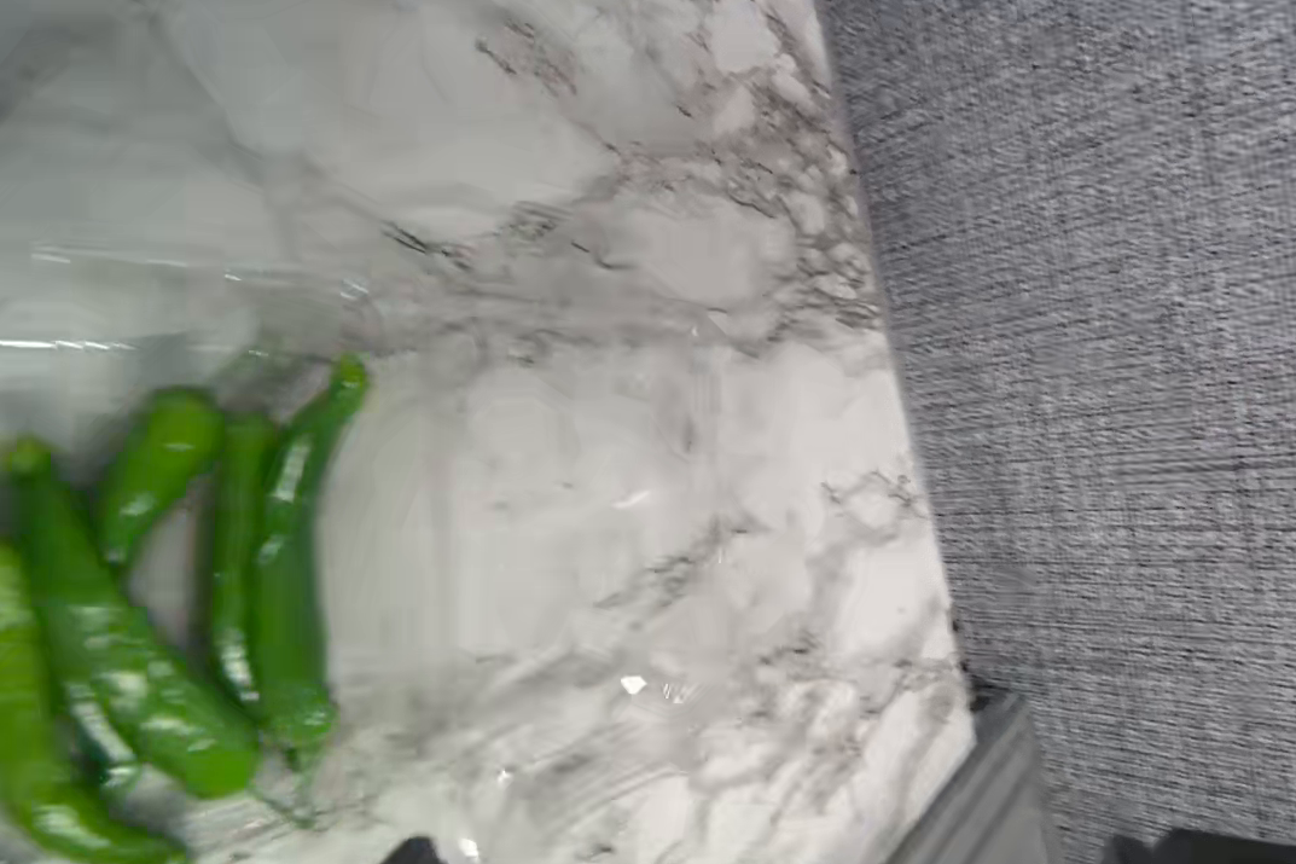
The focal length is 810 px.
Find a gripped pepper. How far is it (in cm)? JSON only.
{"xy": [175, 718], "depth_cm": 21.1}
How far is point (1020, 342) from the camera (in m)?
0.530
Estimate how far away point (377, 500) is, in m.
0.271
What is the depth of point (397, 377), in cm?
27.9
